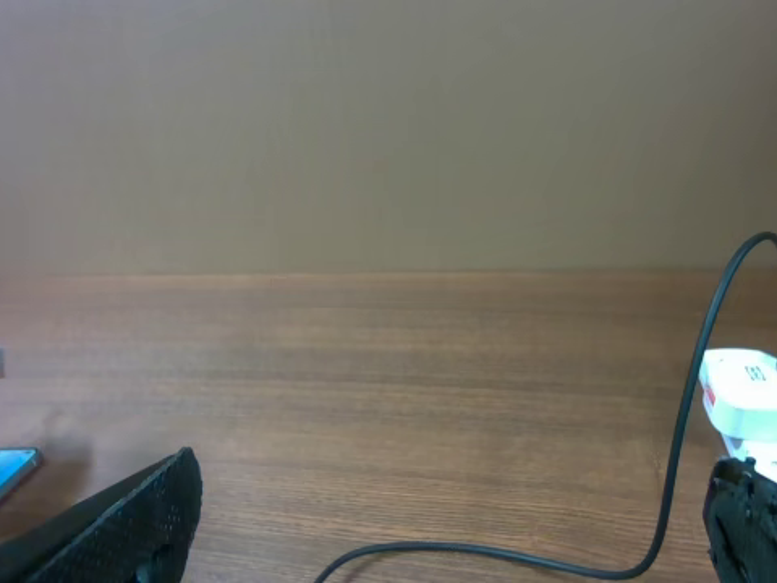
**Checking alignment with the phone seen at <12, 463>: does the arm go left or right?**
Left, I think.

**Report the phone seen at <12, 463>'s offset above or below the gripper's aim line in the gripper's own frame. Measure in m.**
Shift 0.196 m down.

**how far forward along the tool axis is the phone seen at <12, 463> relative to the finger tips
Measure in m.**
0.212 m forward.

